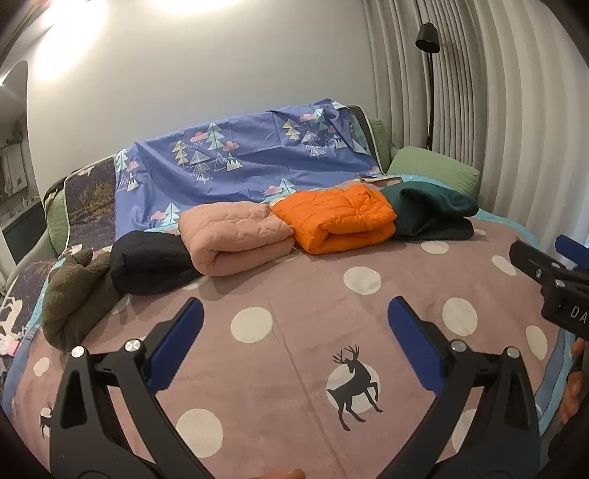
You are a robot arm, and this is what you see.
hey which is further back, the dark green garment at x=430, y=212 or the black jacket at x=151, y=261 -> The dark green garment
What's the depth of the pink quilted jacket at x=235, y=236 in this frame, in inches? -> 16.6 inches
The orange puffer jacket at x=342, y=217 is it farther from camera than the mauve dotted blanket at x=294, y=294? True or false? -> True
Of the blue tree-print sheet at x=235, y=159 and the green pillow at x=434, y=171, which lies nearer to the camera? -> The green pillow
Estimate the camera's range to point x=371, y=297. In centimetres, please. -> 34.6 centimetres
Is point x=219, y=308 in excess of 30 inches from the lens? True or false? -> False
